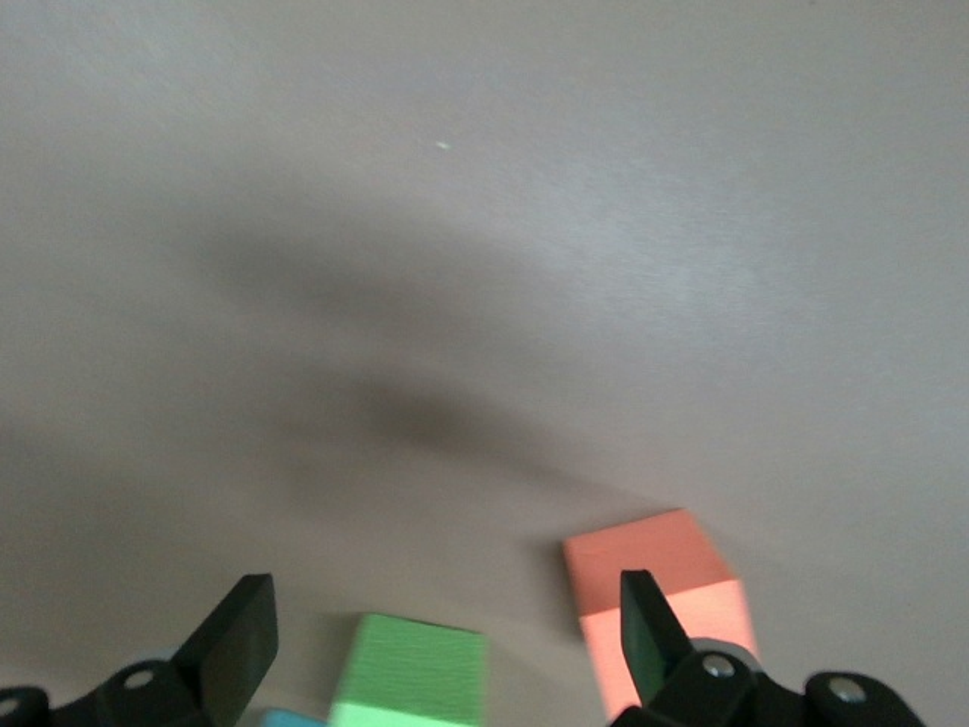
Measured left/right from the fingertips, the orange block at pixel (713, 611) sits 9 centimetres right.
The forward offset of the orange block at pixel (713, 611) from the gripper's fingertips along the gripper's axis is 4 centimetres.
